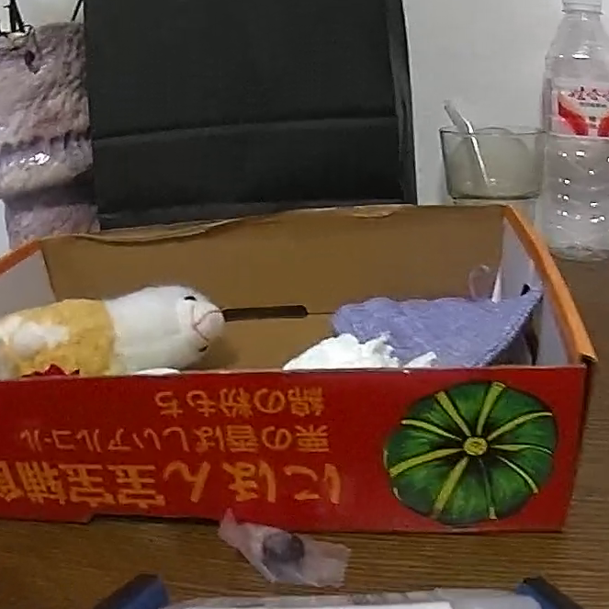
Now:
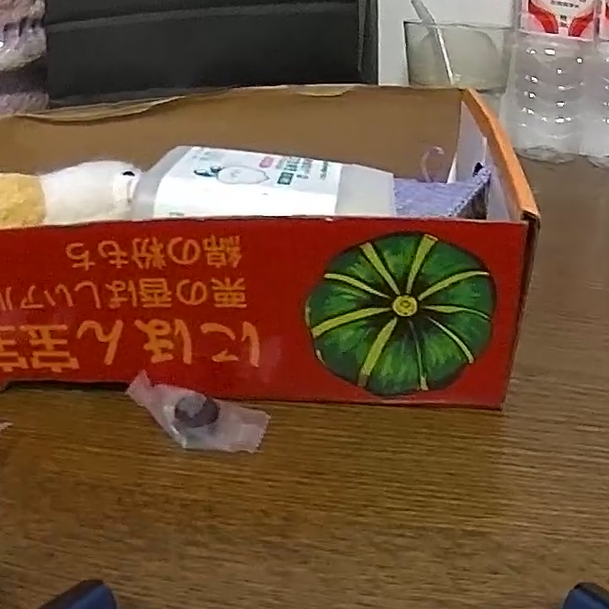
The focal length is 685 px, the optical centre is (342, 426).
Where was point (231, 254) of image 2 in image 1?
[313, 404]
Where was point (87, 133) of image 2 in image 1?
[144, 254]
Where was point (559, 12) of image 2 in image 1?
[588, 113]
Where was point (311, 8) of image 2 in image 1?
[352, 124]
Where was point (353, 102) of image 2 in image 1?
[400, 223]
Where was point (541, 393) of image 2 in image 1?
[598, 512]
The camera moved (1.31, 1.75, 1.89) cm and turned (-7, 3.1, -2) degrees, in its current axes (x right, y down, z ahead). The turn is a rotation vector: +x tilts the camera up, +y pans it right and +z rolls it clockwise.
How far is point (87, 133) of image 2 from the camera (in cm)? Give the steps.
In image 1: (144, 254)
Lens distortion: too large to triangulate
Depth by eye ≈ 39.4 cm
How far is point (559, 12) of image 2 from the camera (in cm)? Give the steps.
In image 1: (588, 113)
Lens distortion: too large to triangulate
Depth by eye ≈ 42.0 cm
